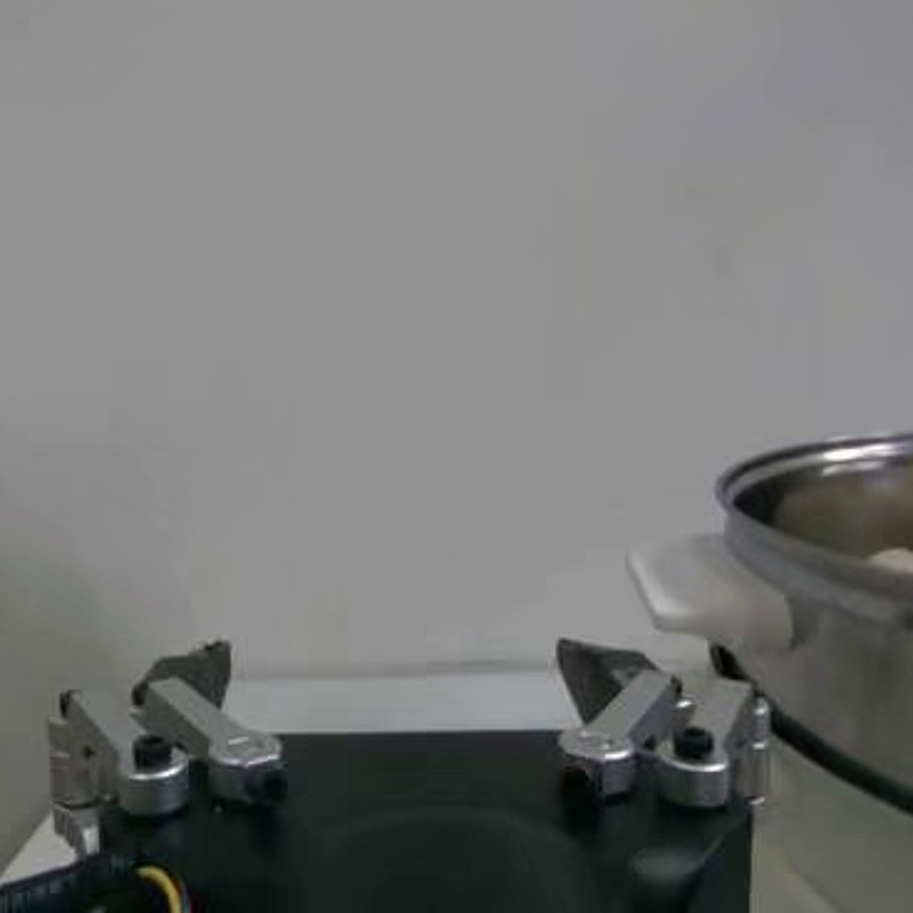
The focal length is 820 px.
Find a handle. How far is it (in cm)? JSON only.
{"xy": [708, 601], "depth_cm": 28.8}
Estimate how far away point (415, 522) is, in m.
0.679
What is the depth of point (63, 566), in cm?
72.2
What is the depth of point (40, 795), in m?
0.771
